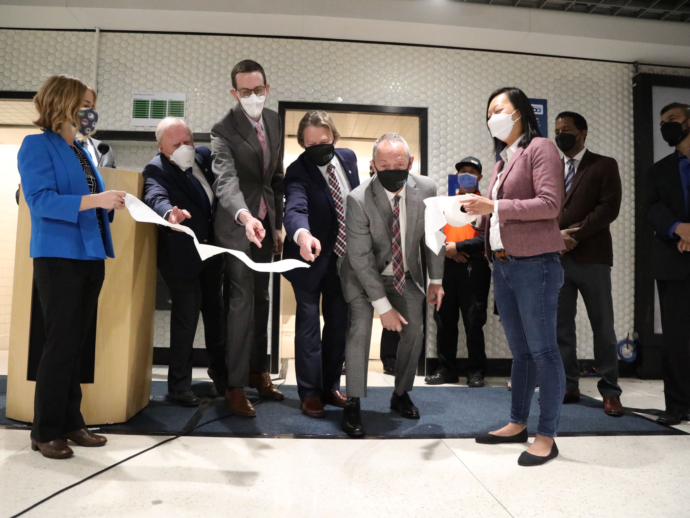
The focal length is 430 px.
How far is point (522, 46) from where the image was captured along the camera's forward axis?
3980mm

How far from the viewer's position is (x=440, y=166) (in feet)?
13.0

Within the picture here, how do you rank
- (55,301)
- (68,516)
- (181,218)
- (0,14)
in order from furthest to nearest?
(0,14), (181,218), (55,301), (68,516)

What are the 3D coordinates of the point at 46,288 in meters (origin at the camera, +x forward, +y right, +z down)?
(1.67, -1.18, 0.12)

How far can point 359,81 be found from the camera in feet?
12.9

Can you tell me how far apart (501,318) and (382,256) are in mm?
644

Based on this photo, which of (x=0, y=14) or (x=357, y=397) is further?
(x=0, y=14)

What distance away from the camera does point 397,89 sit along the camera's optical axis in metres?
3.95

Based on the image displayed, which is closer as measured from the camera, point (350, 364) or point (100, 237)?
point (100, 237)

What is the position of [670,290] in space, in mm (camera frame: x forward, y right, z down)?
(2476, 1804, 175)

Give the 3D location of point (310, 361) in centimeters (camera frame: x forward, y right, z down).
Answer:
(237, -19, 56)

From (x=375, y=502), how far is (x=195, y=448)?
0.85m

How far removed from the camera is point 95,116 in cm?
223

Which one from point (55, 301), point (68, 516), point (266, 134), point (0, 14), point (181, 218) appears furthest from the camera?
point (0, 14)

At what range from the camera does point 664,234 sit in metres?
2.49

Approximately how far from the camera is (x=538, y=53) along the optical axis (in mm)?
4108

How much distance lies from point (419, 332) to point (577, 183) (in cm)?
149

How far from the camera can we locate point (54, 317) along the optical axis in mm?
1669

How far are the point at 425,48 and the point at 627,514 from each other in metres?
3.78

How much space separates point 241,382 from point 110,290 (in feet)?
2.67

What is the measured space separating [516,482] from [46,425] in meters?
1.80

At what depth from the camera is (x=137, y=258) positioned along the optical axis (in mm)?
2208
